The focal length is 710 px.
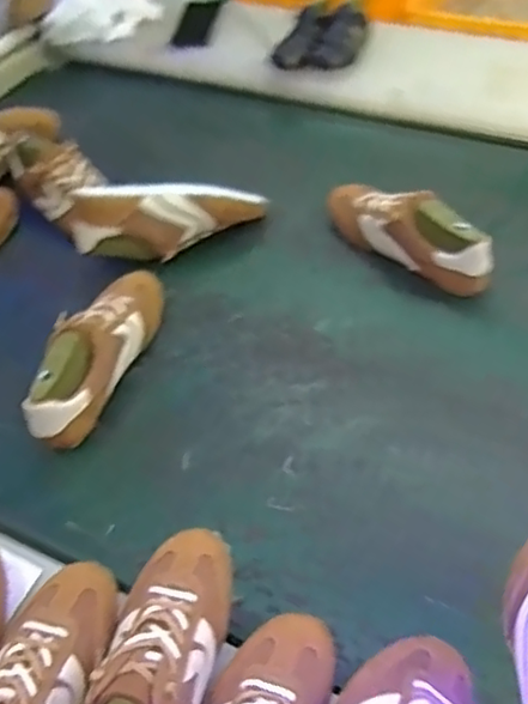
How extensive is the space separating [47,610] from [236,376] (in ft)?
1.187

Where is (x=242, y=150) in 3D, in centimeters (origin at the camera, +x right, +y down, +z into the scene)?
(-3.4, -32.9, 118.9)

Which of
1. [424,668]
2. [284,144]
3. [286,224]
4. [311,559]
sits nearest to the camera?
[424,668]

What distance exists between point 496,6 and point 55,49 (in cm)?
126.5

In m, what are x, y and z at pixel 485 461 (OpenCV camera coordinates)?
(0.241, 0.119, 0.749)

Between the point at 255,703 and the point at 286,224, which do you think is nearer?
the point at 255,703

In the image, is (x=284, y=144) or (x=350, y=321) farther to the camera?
(x=284, y=144)

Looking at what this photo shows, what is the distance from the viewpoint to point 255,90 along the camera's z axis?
1.249m

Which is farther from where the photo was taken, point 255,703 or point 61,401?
point 61,401

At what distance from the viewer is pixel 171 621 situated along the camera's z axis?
54.9 cm

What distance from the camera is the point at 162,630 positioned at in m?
0.542

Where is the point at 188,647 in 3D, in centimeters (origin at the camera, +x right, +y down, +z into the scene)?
(-5.8, 22.6, 53.3)

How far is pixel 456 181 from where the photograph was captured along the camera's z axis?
110.4 cm

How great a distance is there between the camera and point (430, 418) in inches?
31.75

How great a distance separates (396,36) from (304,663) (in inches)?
40.22

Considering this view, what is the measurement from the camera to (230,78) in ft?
4.119

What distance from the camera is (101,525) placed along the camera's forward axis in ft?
2.453

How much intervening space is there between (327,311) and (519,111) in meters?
0.499

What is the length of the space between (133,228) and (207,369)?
8.99 inches

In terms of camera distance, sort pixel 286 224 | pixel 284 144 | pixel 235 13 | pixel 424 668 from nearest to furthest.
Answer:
pixel 424 668, pixel 286 224, pixel 284 144, pixel 235 13

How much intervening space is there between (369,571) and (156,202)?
0.554m

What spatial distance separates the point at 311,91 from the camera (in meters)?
1.225

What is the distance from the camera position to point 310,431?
0.784 metres
